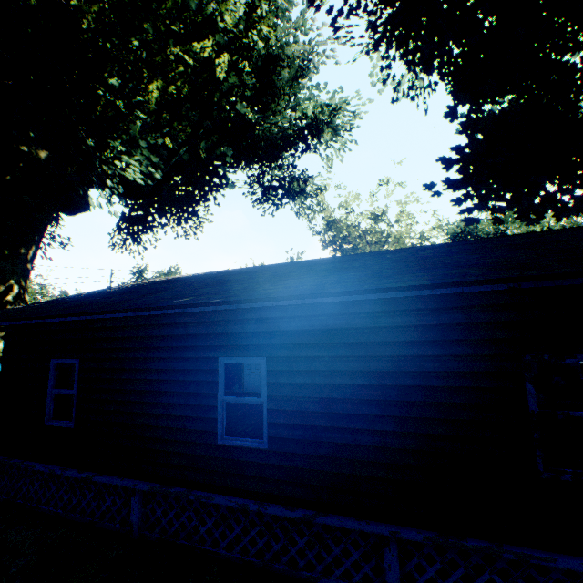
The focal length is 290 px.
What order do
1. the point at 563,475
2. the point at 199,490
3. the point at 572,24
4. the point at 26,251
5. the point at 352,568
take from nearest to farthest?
the point at 563,475 → the point at 352,568 → the point at 199,490 → the point at 572,24 → the point at 26,251

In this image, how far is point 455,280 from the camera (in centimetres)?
344

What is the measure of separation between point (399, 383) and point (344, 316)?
1.36 m

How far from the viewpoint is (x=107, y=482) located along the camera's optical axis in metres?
6.18

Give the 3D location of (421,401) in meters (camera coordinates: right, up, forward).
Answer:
(2.00, -1.69, 4.48)

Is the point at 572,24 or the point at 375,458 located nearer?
the point at 375,458

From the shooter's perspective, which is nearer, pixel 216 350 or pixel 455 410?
pixel 455 410

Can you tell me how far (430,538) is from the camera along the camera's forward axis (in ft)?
13.5

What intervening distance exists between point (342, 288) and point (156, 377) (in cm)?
465

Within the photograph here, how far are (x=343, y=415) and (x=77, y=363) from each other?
6493 mm

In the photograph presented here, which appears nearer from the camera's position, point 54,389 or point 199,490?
point 199,490

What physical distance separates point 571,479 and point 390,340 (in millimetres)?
2771

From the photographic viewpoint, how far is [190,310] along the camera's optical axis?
4.70m

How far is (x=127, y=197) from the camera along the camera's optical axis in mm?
21594

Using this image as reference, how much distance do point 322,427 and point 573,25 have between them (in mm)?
10562

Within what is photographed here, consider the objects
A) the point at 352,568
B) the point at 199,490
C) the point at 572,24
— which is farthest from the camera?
the point at 572,24

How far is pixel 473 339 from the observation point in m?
4.36

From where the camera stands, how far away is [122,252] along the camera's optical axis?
1141 inches

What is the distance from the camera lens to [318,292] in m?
3.91

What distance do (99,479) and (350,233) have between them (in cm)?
2802

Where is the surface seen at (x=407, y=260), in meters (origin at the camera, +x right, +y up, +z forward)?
(2.42, 0.64, 6.08)

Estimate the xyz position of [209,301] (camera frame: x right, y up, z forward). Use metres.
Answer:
(-1.25, -0.16, 4.46)

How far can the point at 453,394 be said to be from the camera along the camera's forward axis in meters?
4.35
